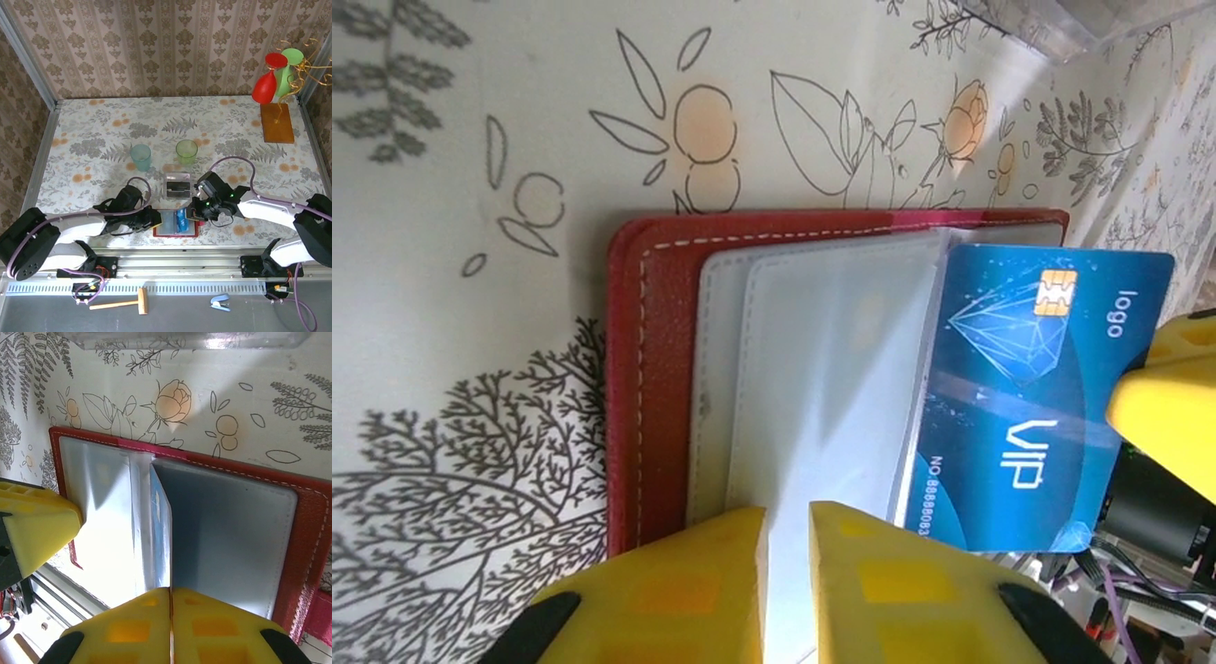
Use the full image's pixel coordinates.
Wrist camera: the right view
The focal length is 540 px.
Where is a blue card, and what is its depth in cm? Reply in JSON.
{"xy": [1030, 387], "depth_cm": 13.0}
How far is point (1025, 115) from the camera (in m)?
0.14
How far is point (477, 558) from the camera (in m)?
0.07
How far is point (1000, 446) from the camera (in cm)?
13.5
